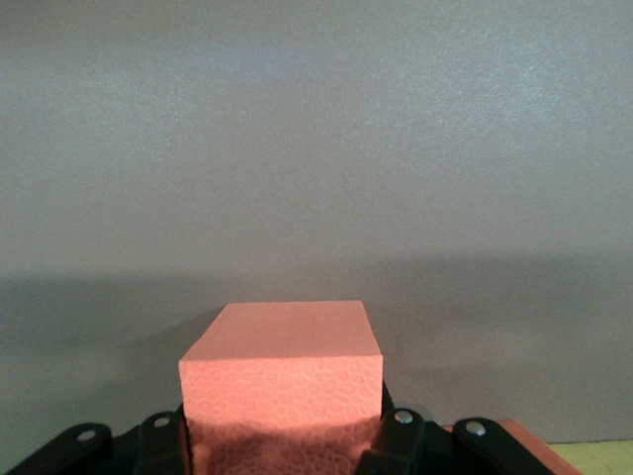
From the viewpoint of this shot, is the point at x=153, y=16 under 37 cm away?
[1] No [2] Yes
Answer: [2] Yes
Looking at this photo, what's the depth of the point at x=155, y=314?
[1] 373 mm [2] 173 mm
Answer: [2] 173 mm
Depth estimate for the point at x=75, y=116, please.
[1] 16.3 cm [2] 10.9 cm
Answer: [1] 16.3 cm
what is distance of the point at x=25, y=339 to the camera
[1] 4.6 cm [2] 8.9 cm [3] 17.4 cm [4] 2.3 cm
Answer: [3] 17.4 cm
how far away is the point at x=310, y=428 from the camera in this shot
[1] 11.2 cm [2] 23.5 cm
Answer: [1] 11.2 cm
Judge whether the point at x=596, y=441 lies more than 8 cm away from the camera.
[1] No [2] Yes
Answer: [2] Yes
